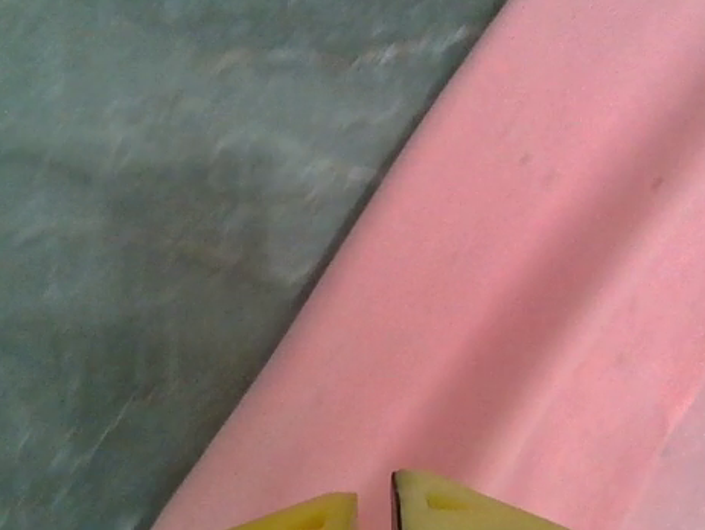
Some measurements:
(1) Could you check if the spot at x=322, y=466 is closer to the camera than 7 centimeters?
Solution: no
